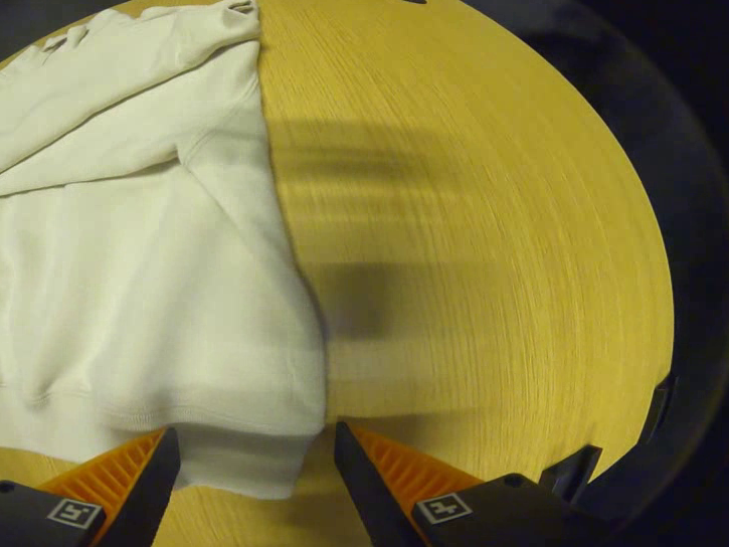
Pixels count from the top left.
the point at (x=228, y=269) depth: 13.5cm
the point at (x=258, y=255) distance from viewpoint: 13.4cm
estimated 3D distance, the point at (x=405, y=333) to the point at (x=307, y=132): 13.3cm
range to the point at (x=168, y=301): 12.5cm
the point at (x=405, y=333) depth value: 15.1cm
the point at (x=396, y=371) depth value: 14.7cm
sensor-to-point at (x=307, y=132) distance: 16.6cm
